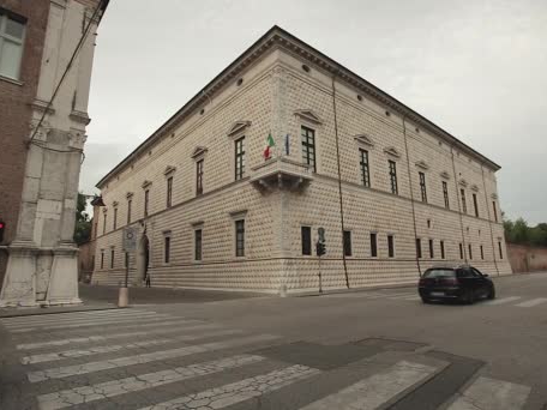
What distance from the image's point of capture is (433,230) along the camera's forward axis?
97.2 ft

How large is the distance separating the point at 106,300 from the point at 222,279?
6.82 meters

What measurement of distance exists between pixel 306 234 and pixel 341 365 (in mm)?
14639

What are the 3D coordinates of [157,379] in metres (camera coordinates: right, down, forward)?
(-1.33, 2.02, 4.06)

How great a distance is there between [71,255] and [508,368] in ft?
45.1

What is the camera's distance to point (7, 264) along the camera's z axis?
39.6 feet

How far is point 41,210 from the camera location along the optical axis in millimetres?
13077

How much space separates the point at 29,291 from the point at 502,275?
43.2m

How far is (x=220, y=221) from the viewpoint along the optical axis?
22.2 m

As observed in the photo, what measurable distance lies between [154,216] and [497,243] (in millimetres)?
39096

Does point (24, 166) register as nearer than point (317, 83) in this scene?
Yes

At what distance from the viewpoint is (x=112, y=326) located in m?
8.08

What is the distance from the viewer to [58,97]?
14156 millimetres

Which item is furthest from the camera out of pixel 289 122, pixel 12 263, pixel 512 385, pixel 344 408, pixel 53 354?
pixel 289 122

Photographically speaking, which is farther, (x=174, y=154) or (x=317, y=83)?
(x=174, y=154)

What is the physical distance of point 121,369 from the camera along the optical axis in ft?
14.7

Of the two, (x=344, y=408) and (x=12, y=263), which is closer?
(x=344, y=408)

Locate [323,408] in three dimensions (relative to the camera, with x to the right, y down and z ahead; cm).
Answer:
(45, 183, 312)

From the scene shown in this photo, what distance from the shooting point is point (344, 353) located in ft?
17.2

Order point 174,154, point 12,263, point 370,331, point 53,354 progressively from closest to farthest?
point 53,354, point 370,331, point 12,263, point 174,154

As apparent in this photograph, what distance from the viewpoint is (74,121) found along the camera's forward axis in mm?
14355

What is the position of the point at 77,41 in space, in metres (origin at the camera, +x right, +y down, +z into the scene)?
(-8.31, -6.96, 14.96)

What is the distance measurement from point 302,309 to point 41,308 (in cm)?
872
